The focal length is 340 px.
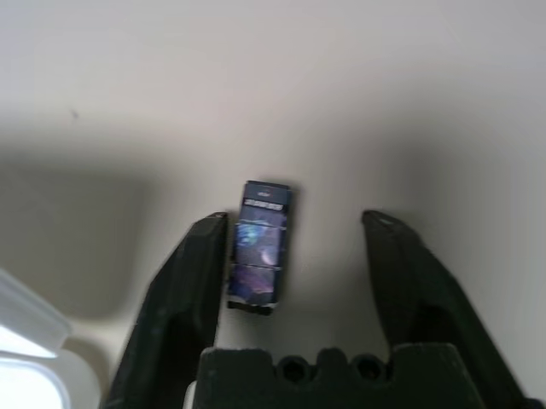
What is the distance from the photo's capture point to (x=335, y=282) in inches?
4.61

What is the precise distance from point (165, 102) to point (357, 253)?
0.094m

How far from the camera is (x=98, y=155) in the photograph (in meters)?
0.133

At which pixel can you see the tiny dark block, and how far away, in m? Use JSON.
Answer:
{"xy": [258, 245], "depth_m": 0.112}

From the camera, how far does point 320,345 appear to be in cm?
11.4

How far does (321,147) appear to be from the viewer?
0.124 m

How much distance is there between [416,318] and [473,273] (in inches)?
1.85

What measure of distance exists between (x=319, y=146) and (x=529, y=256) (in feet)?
0.261

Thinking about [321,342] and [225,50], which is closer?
[321,342]

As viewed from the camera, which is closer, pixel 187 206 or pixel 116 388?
pixel 116 388

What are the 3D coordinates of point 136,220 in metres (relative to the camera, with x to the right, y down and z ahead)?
(-0.050, 0.006, 0.127)

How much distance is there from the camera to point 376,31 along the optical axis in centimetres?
13.0

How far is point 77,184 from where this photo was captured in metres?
0.132

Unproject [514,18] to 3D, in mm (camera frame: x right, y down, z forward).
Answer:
(91, -70, 124)

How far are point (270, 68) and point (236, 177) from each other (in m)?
0.046

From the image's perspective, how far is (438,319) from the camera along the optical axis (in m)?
0.077

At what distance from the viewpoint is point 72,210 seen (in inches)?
5.13

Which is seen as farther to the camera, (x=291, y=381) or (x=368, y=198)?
(x=368, y=198)
